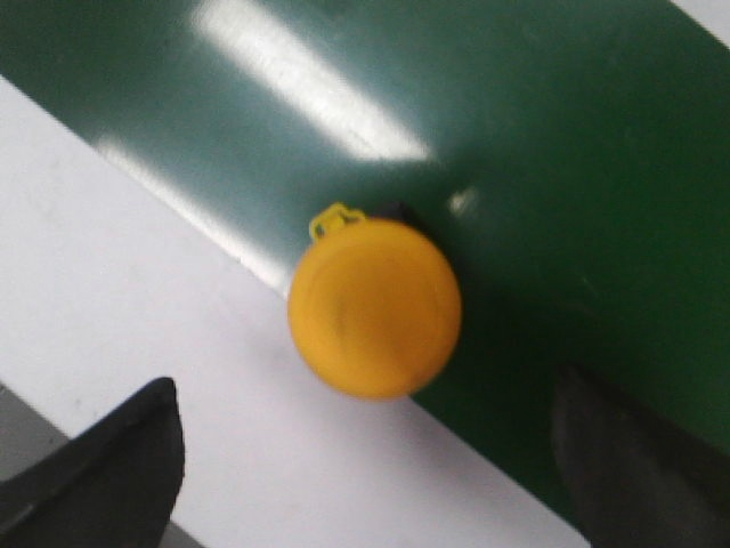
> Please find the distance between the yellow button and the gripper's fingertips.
Roughly 0.025 metres
